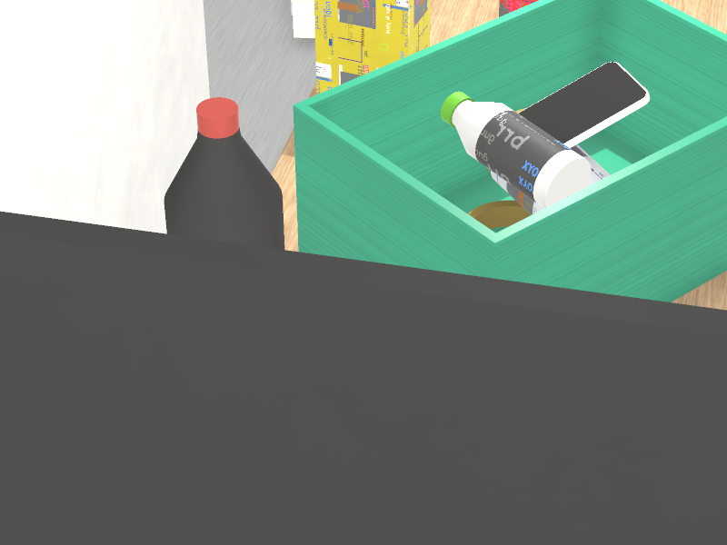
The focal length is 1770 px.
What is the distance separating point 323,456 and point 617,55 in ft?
2.792

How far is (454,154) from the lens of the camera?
1696 mm

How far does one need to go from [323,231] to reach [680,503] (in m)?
0.674

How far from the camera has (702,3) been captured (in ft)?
6.629

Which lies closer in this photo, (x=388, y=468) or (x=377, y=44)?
(x=388, y=468)

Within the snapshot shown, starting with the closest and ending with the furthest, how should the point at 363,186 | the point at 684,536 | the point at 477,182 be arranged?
1. the point at 684,536
2. the point at 363,186
3. the point at 477,182

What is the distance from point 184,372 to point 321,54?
33.41 inches

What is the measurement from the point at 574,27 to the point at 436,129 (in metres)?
0.181

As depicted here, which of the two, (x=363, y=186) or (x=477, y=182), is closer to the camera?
(x=363, y=186)

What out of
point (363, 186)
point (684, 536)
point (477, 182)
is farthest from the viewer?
point (477, 182)

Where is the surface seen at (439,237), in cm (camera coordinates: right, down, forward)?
(6.1, -2.8, 143.5)

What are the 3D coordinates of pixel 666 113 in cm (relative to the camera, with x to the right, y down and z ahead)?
(29.4, -15.4, 172.0)

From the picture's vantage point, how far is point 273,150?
287.6cm

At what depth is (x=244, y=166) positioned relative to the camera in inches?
50.46

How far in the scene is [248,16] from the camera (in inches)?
126.93

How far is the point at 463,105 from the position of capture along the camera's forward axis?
5.116 feet

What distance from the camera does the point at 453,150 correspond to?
5.548ft

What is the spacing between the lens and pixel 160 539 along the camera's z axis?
1.077 m

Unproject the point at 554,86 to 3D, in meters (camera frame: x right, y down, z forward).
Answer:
(0.188, -0.183, 1.745)

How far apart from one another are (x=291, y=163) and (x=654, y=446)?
881 mm

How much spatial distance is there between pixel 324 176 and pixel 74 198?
0.773 m

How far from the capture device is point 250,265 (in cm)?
93.4

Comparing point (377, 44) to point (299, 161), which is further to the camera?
point (377, 44)
